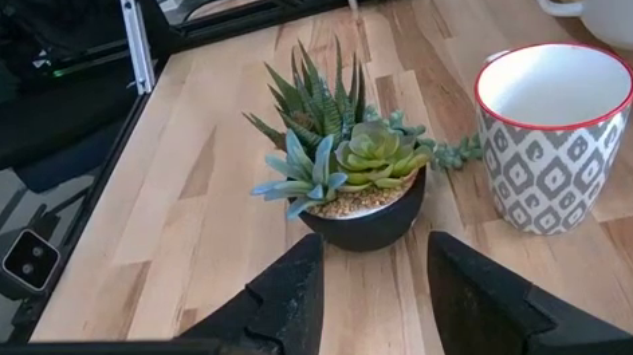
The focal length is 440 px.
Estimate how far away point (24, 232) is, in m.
0.373
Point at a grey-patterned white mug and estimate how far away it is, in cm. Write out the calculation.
Pixel: (554, 89)
Endpoints: (517, 227), (566, 44)
Apparent span = √((566 - 517)² + (227 - 44)²) = 189 px
Actual span ≈ 12.2 cm
Depth = focal length · actual span / apparent span = 440 · 12.2 / 189 = 28.4 cm
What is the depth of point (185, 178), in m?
0.454
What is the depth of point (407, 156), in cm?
27.9
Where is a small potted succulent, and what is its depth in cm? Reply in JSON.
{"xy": [352, 166], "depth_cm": 28.2}
